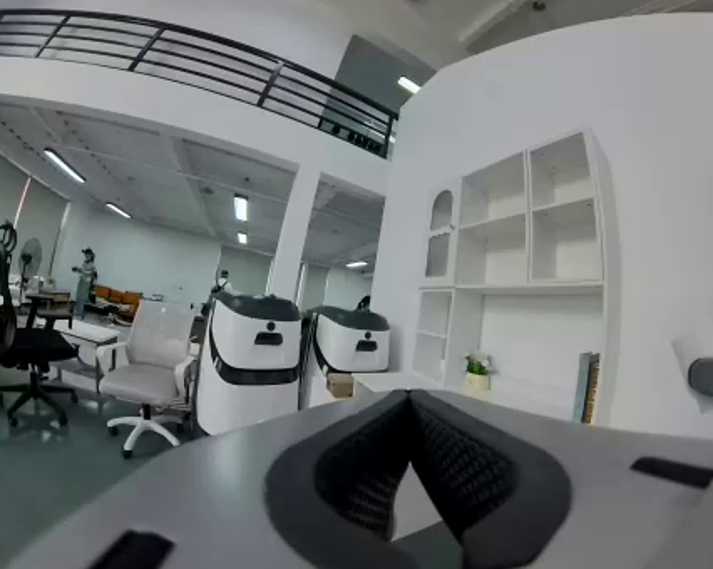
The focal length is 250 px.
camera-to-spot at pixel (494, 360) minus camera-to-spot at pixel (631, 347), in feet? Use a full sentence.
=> Relative to the spot at pixel (631, 347), the spot at pixel (494, 360) is further back by 1.9 feet.
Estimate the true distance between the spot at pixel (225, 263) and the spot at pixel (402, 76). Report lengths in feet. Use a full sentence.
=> The Euclidean distance from the spot at pixel (225, 263) to the spot at pixel (402, 76) measures 18.9 feet.
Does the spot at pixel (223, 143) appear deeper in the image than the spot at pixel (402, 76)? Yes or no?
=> no
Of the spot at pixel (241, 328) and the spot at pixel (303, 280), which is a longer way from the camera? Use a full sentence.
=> As for the spot at pixel (241, 328) and the spot at pixel (303, 280), the farther away is the spot at pixel (303, 280).
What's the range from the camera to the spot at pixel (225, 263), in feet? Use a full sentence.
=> In this image, the depth of the spot at pixel (225, 263) is roughly 20.5 feet.
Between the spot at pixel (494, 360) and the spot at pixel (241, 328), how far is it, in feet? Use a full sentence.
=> Measured point to point, the spot at pixel (241, 328) and the spot at pixel (494, 360) are 4.5 feet apart.
